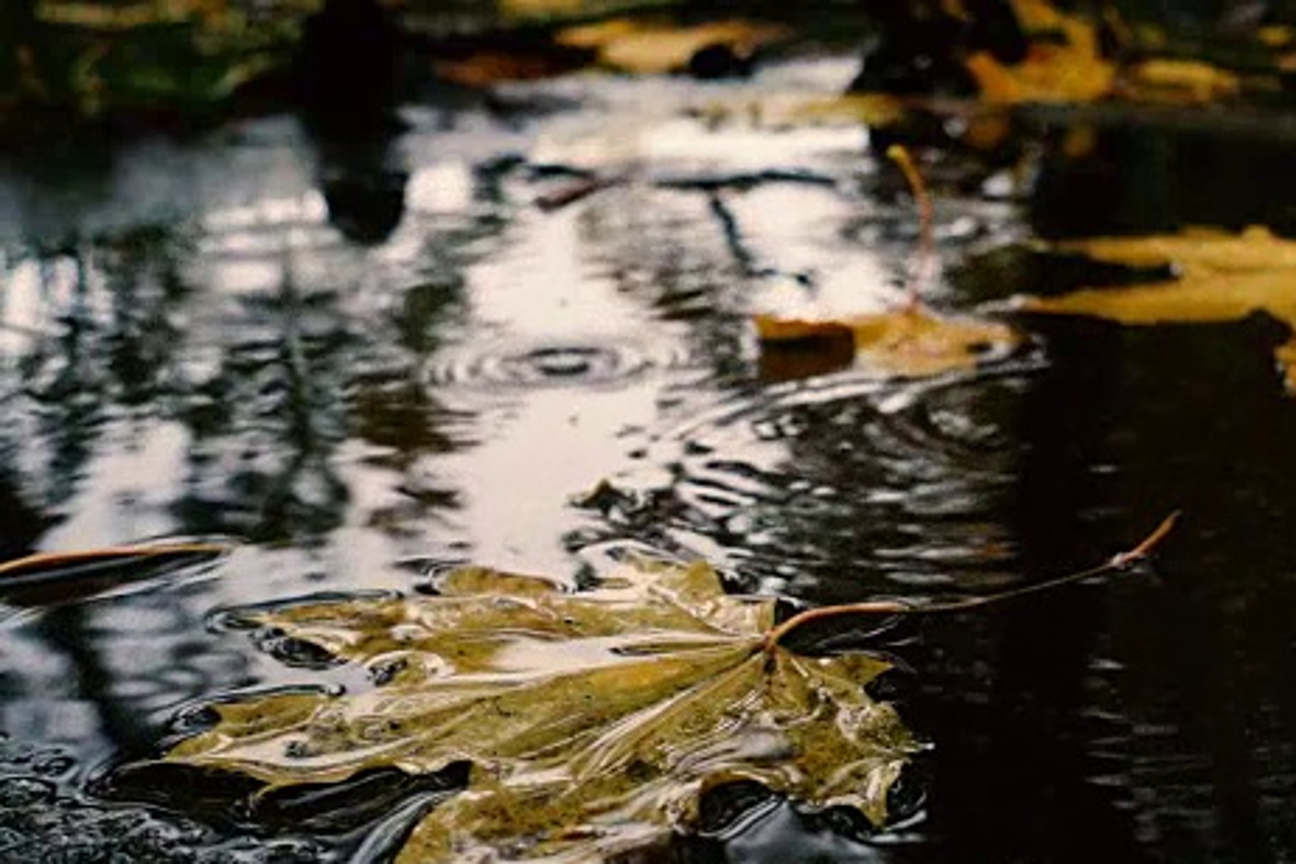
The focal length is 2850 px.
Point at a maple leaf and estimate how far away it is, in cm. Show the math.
Position in the image: (576, 716)
Opposite edges: (164, 758), (1173, 523)
Apparent size = sqrt((1173 - 164)**2 + (758 - 523)**2) = 1036 px
Real size ~ 16.8 cm
Depth = focal length * real size / apparent size = 2850 * 16.8 / 1036 = 46.2 cm
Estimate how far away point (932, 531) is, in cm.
55.1
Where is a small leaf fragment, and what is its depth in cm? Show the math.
Position in the image: (890, 340)
Opposite edges: (756, 329), (1019, 343)
Apparent size = sqrt((1019 - 756)**2 + (343 - 329)**2) = 263 px
Real size ~ 6.3 cm
Depth = focal length * real size / apparent size = 2850 * 6.3 / 263 = 68.3 cm
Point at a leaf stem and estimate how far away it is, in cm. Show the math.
Position in the image: (974, 601)
Opposite edges: (761, 640), (1176, 523)
Apparent size = sqrt((1176 - 761)**2 + (640 - 523)**2) = 431 px
Real size ~ 8.1 cm
Depth = focal length * real size / apparent size = 2850 * 8.1 / 431 = 53.6 cm
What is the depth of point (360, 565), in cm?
53.1
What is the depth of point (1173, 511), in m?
0.564
